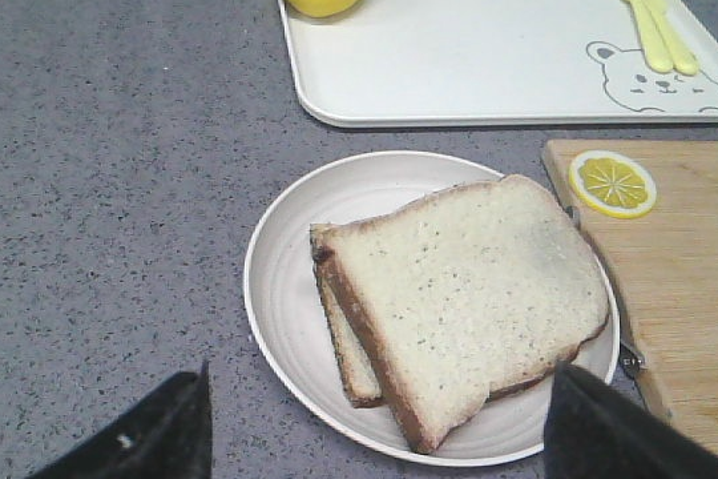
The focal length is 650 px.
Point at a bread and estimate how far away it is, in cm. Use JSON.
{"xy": [471, 288], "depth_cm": 32.6}
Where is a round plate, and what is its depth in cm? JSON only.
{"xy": [362, 186], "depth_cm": 39.7}
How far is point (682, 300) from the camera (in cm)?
38.8
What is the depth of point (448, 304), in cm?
31.9
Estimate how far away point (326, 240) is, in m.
0.318
